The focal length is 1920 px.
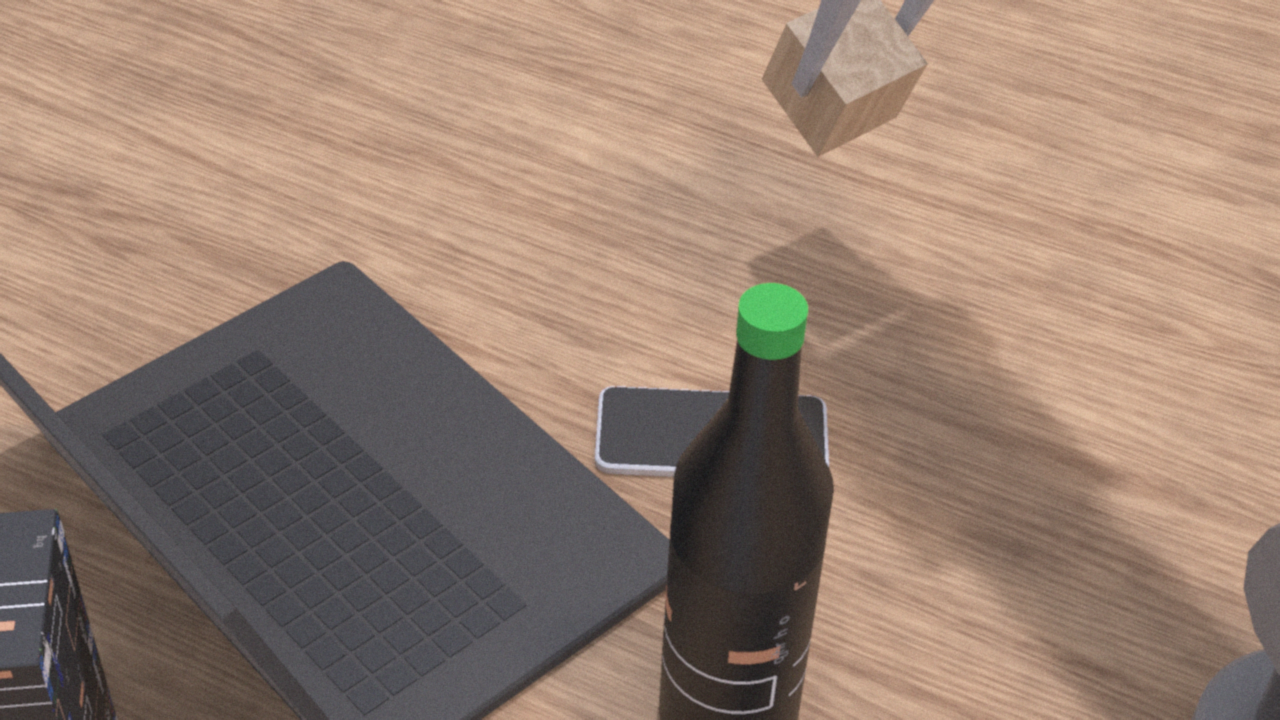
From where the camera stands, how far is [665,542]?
1103mm

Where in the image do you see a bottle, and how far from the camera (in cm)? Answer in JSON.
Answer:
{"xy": [747, 533], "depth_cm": 87.8}

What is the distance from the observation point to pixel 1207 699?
1.011 m

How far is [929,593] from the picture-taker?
109.8 cm

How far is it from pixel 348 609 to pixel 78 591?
0.589 feet

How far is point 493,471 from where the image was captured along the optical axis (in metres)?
1.137

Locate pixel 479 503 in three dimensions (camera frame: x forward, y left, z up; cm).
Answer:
(111.9, 9.4, -8.4)

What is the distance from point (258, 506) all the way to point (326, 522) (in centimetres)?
4.2

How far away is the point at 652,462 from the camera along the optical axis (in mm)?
1151

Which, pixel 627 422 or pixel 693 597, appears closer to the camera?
pixel 693 597

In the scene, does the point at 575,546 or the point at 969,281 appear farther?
the point at 969,281

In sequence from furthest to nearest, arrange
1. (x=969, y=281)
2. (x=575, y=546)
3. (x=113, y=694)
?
1. (x=969, y=281)
2. (x=575, y=546)
3. (x=113, y=694)

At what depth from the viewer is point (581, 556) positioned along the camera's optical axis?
3.589ft

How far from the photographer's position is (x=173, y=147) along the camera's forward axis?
1.357 meters

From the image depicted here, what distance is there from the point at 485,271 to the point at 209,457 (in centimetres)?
23.7

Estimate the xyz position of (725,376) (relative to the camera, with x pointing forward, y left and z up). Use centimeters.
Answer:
(121.5, -5.4, -1.0)

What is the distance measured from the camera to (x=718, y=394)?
1.192m

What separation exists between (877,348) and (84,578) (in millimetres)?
509
